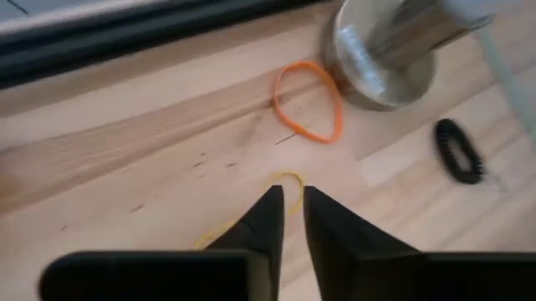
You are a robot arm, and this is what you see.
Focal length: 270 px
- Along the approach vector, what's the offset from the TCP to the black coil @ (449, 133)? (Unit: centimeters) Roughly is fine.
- Approx. 12 centimeters
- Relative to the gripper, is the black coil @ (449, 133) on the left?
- No
